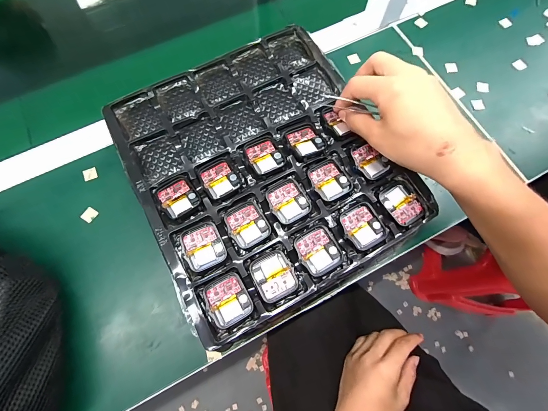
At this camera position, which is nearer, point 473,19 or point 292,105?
point 292,105

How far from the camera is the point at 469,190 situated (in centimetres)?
23.8

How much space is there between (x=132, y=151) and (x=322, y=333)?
35.0 cm

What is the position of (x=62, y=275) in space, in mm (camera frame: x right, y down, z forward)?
(-227, 75, 292)

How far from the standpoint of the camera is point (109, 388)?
28.4 centimetres

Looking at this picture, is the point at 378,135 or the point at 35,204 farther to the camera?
the point at 35,204

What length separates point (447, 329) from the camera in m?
0.960

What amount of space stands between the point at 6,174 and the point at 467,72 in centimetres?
140.7

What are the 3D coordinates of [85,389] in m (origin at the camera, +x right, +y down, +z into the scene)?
(-0.191, 0.187, 0.277)

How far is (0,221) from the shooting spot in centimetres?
31.0

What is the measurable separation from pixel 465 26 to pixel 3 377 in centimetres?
70.8

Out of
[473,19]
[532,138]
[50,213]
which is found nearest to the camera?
[50,213]

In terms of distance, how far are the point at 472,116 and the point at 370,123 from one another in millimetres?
219

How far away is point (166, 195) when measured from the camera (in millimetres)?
277

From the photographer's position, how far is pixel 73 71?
103.0cm

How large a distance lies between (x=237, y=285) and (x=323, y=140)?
0.174 m

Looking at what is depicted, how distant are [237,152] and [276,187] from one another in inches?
2.35

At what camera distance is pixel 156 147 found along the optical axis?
0.302 metres

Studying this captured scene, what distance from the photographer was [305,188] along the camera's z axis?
28.5 centimetres

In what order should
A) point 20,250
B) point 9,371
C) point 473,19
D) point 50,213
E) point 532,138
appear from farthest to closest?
point 473,19
point 532,138
point 50,213
point 20,250
point 9,371

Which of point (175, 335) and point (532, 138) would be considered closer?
point (175, 335)

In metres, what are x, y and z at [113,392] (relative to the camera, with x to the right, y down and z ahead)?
(-0.166, 0.193, 0.282)

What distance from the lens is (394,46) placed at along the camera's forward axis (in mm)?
419
